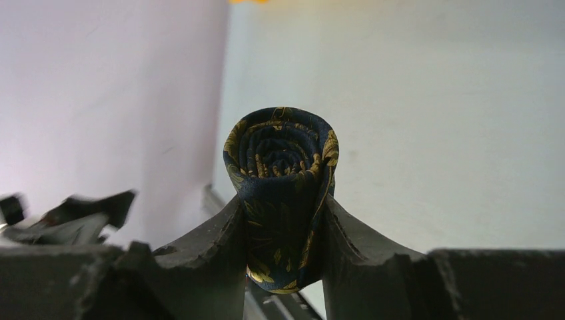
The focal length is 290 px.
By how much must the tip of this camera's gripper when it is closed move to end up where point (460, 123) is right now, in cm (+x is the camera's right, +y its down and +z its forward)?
(17.0, -5.3, 12.5)

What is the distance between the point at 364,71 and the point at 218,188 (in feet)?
1.831

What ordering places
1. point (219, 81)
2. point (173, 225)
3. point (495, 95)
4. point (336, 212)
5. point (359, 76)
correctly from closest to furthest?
point (336, 212) < point (495, 95) < point (359, 76) < point (219, 81) < point (173, 225)

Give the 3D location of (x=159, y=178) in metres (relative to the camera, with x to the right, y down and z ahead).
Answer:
(-0.368, 0.053, 0.838)

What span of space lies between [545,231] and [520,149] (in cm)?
6.7

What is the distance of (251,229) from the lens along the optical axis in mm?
118

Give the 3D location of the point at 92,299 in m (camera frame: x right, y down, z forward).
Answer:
(-0.022, 0.016, 0.032)

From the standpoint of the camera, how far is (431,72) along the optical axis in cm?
29.6

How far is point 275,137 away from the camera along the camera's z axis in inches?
5.66

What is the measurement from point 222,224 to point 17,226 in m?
0.486

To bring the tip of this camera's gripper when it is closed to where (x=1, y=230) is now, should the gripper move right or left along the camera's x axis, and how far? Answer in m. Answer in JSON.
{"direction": "left", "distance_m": 0.391}

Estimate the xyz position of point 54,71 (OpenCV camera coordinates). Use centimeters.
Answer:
(-50.7, -19.6, 62.2)

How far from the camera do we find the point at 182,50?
2.428ft

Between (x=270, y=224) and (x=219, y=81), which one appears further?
(x=219, y=81)

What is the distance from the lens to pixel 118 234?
0.832m

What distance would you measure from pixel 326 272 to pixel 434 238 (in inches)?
9.54

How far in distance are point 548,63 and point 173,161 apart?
0.823 metres

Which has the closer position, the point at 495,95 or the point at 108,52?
the point at 495,95

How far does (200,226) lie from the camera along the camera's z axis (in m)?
0.096

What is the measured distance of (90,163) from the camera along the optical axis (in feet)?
2.380

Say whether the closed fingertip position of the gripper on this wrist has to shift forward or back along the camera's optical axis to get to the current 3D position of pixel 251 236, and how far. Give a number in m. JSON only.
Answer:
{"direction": "back", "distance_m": 0.030}

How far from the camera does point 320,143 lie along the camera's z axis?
13.2cm

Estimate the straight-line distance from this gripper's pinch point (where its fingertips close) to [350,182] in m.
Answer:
0.262

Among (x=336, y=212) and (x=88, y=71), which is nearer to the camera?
(x=336, y=212)

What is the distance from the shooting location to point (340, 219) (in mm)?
100

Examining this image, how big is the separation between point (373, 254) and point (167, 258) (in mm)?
49

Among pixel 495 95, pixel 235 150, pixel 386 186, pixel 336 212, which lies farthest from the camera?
pixel 386 186
